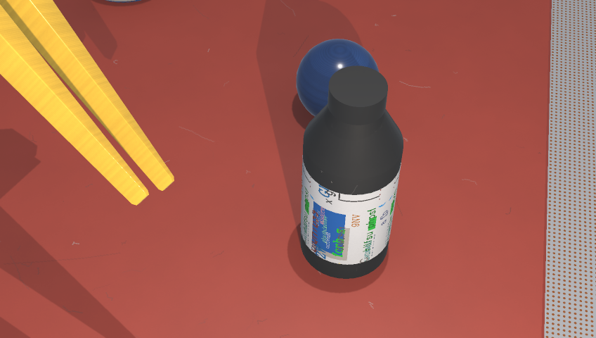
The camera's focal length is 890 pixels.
I want the one farther from the camera, the bottle seen at <350, 176> or the surface at <311, 101>.
Answer:
surface at <311, 101>
How distant is the bottle seen at <350, 176> from the surface at <373, 182> (m)? Number only.
Answer:
0.014
Depth estimate for the surface at <367, 88>, please. Use m. Number only.
Answer:
0.450
Now determine: the surface at <249, 107> or the surface at <590, 190>, which is farther from the camera?
Answer:
surface at <590, 190>
Give me the direct distance from the surface at <590, 190> to the surface at <367, 88>. Use m. Number only.
Answer:
1.354
What is the distance between the surface at <371, 162> and the surface at <249, 107>, measured point to point (m)? Number only.
Answer:
0.184
